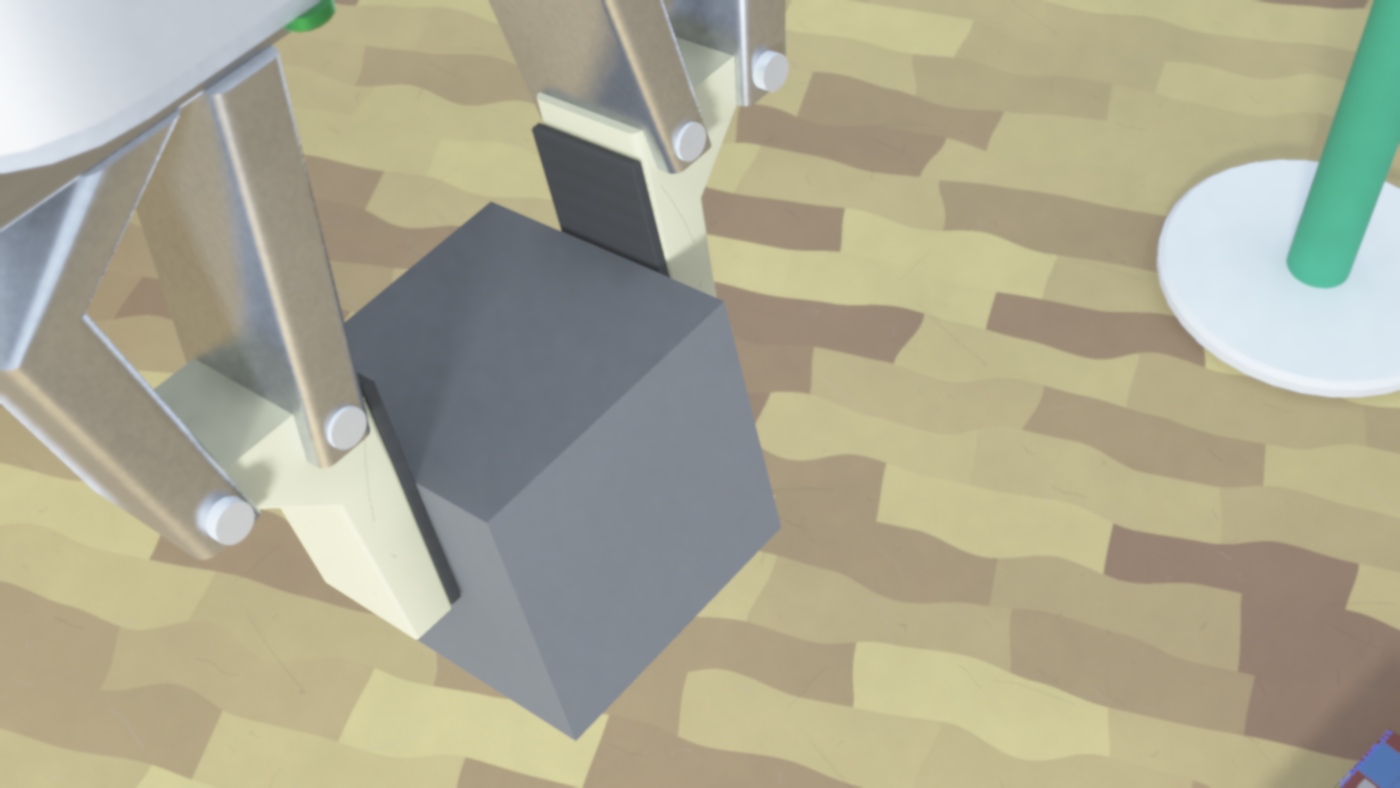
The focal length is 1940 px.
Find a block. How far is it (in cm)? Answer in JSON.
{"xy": [566, 454], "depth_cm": 20.9}
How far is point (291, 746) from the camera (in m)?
0.59
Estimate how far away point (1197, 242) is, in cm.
71.5
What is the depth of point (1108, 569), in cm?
63.3
